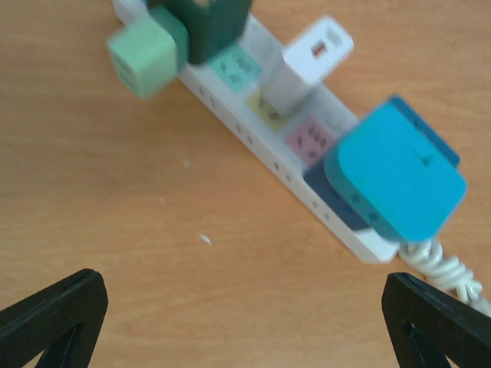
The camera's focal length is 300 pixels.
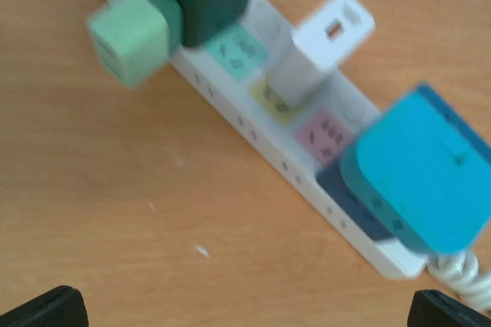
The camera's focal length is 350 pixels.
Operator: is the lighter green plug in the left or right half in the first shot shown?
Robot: left
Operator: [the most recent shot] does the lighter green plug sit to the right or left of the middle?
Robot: left
